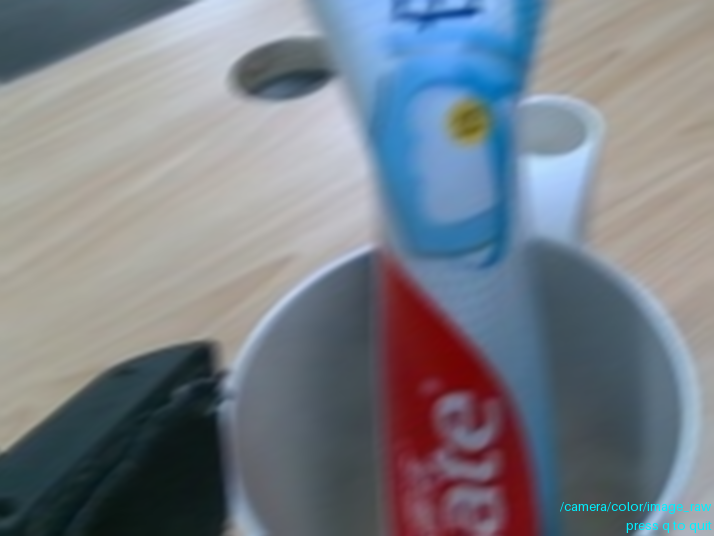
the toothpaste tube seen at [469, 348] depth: 0.11 m
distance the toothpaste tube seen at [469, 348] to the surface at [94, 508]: 0.06 m
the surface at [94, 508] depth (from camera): 0.07 m
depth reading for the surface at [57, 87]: 0.39 m
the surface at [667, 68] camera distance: 0.33 m
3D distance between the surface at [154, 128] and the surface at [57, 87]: 0.06 m
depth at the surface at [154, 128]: 0.36 m
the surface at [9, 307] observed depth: 0.30 m
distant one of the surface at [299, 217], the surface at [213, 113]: the surface at [213, 113]
